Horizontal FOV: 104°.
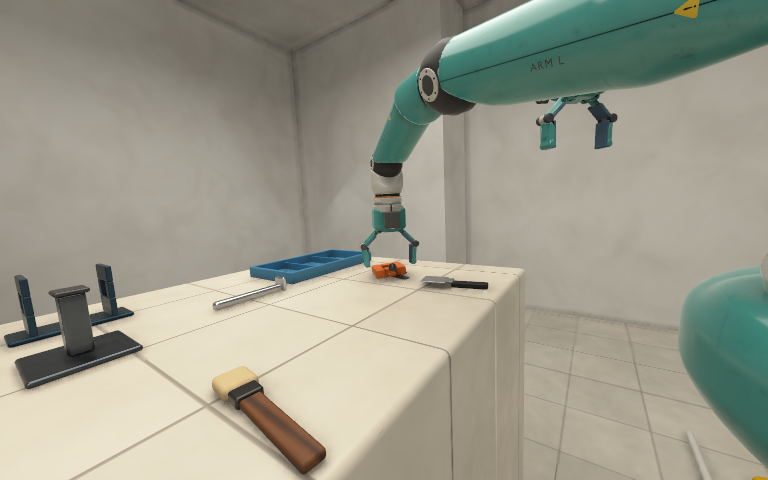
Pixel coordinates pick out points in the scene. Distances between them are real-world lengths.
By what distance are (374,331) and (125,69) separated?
275.3 centimetres

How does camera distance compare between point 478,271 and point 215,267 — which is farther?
point 215,267

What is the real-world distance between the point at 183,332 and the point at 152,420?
0.686ft

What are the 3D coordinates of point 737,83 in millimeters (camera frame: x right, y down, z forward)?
(2101, -930, 1777)

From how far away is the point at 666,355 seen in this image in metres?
1.771

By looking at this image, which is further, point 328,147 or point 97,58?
point 328,147

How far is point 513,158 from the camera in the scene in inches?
99.37

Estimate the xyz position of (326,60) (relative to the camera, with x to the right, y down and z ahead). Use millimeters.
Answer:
(-559, -1744, 2904)

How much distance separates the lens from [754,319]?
0.181 meters

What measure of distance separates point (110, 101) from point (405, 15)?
2216mm

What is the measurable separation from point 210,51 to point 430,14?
183.2 centimetres

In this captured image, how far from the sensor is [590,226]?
2.278 meters

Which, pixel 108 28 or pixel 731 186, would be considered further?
pixel 108 28

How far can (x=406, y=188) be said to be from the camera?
2.579 meters

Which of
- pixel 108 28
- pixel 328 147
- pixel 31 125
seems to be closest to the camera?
pixel 31 125

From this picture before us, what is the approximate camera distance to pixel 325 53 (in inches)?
114.19

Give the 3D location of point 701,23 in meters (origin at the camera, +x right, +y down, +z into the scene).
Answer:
(0.179, -0.122, 0.168)

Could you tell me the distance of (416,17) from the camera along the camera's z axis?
233.4 centimetres

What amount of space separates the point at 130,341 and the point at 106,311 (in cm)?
18.8

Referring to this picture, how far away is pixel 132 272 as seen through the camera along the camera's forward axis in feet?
6.993

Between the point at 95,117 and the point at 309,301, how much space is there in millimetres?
2411

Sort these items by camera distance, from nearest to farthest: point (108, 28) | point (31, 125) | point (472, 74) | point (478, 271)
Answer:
point (472, 74) < point (478, 271) < point (31, 125) < point (108, 28)

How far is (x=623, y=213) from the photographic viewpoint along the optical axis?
2.156 meters
